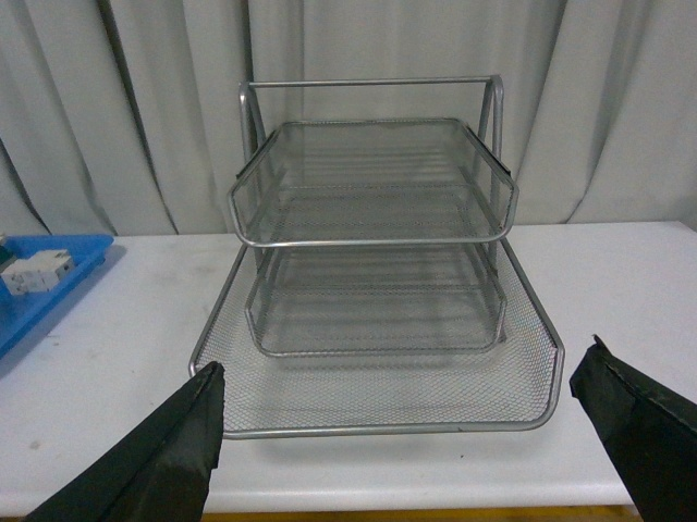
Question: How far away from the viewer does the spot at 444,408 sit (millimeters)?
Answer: 294 mm

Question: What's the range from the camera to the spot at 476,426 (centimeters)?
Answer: 27.4 cm

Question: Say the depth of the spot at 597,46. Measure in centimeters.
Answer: 55.5 cm

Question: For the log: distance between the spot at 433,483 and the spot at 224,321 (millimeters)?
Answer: 212 mm

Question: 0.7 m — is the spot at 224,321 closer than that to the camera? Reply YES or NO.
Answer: YES

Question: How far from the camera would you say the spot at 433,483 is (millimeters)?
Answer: 343 mm

